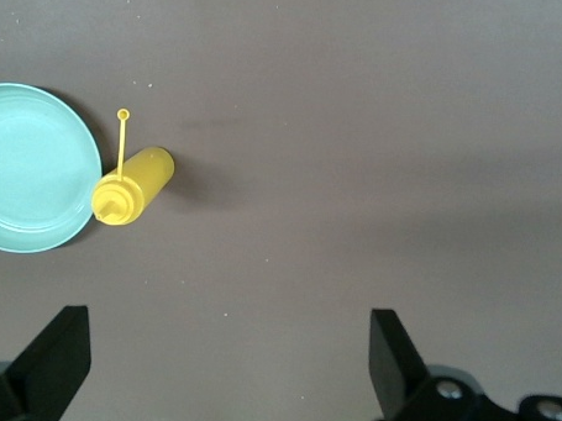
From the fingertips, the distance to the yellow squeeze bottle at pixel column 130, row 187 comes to 11 in.
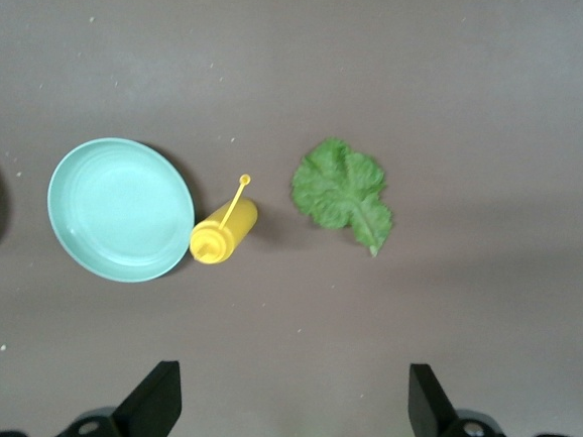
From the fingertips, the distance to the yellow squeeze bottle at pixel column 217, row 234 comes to 10 in.
